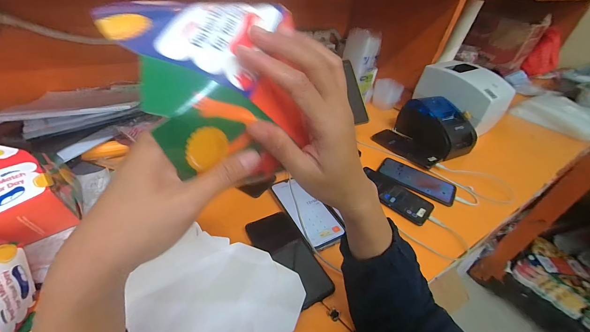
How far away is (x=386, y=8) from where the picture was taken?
92.5 centimetres

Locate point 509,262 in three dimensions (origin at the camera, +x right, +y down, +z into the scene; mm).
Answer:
(921, 415, 1139)

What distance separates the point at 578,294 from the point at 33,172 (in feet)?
5.329

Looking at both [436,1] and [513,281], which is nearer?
[436,1]

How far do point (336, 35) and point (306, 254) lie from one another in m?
0.889

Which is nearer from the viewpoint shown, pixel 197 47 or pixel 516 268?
pixel 197 47

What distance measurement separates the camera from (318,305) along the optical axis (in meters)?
0.370

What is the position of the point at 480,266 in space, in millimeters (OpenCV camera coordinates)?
(823, 445, 1172)

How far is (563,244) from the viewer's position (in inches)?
46.18

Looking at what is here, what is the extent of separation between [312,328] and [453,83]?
66.6cm

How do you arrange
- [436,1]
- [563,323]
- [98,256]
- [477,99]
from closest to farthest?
[98,256] < [477,99] < [436,1] < [563,323]

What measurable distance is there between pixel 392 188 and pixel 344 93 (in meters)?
0.413

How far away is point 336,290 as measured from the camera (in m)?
0.383

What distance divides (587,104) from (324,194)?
1205mm

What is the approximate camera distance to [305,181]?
0.662ft

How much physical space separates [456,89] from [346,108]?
0.634 metres

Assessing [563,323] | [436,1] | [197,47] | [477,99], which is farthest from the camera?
[563,323]

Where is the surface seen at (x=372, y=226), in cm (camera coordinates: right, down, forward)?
(7.1, 5.6, 24.4)

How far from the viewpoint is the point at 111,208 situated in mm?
139

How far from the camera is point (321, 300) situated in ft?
1.229

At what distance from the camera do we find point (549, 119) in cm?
80.3

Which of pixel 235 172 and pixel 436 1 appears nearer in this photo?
pixel 235 172

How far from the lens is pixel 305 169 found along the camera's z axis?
19.4 centimetres
